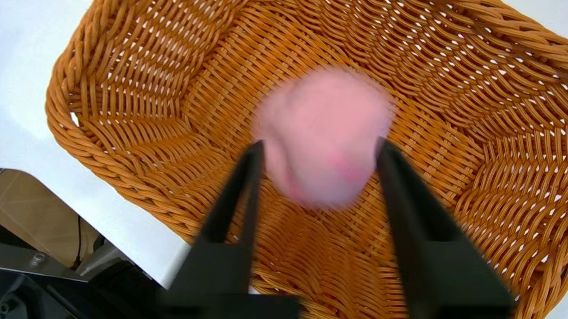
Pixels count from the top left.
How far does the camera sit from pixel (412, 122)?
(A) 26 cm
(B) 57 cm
A
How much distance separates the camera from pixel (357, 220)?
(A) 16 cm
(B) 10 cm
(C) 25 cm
C
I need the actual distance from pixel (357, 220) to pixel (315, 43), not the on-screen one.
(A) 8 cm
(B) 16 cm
B
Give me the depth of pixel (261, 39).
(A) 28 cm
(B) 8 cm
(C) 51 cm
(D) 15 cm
A
